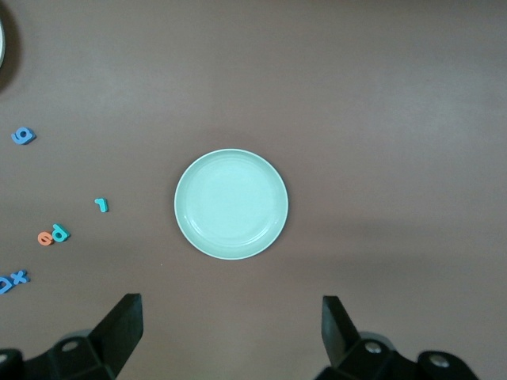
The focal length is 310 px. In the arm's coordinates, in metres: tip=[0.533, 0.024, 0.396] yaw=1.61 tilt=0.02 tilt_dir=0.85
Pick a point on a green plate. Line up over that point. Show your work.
Green plate: pixel (231, 203)
Where the gripper would land: (244, 196)
Offset right in the picture ~ -0.023 m
Offset up in the picture ~ -0.014 m
Picture right, in the arm's axes = (cos(yaw), sin(yaw)) = (cos(1.61), sin(1.61)) = (-0.039, 0.999)
Picture up, in the arm's axes = (-sin(yaw), cos(yaw)) = (-0.999, -0.039)
Move = offset right * picture right + offset up * picture up = -0.023 * (-0.039, 0.999) + (-0.014) * (-0.999, -0.039) = (0.015, -0.022) m
Goal = tip + move = (0.533, 0.024) + (0.015, -0.022) = (0.548, 0.002) m
Distance to move = sqrt(0.015**2 + (-0.022)**2) = 0.027 m
Already lined up (within 0.02 m)? 0.027 >= 0.02, so no
